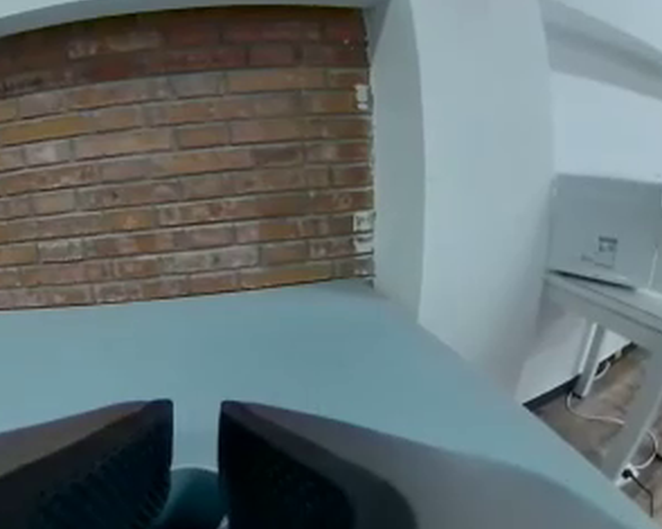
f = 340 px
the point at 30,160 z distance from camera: 51.4 centimetres
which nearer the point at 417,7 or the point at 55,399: the point at 55,399
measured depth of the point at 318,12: 67.8 centimetres
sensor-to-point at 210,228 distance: 72.5 centimetres
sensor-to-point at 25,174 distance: 51.7 centimetres
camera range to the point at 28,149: 50.5 centimetres
